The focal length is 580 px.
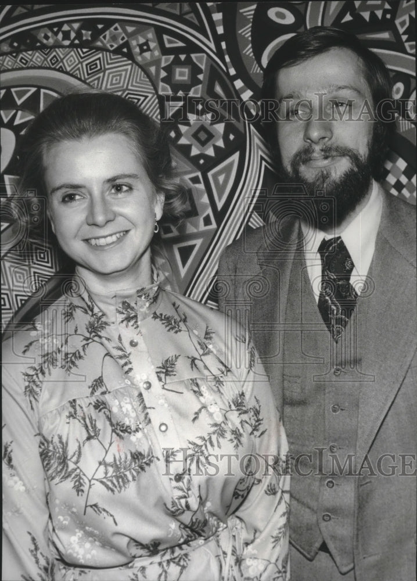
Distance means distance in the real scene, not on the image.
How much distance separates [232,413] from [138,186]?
1.55 feet

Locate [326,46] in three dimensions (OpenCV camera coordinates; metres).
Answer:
(0.24, -0.50, 1.20)

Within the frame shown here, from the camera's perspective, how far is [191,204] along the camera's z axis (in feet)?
4.06

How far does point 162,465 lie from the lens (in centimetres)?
108

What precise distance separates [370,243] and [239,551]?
0.66 meters

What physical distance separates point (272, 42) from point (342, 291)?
0.55 meters

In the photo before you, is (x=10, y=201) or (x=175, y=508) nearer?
(x=175, y=508)

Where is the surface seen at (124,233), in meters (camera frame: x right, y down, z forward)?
(-0.16, -0.11, 1.12)

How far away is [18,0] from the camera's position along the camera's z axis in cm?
127

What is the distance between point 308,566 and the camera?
115cm

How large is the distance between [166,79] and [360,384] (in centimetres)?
75

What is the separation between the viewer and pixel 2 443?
1105 mm

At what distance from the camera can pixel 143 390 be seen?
1100mm

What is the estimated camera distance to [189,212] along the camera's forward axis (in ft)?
4.05

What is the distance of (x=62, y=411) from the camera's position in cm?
109

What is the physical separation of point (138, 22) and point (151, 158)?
0.34m

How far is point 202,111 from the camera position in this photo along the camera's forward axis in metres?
1.24

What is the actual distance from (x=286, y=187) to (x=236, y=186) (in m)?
0.11

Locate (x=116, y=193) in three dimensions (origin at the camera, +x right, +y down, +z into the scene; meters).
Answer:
(-0.18, -0.18, 1.11)
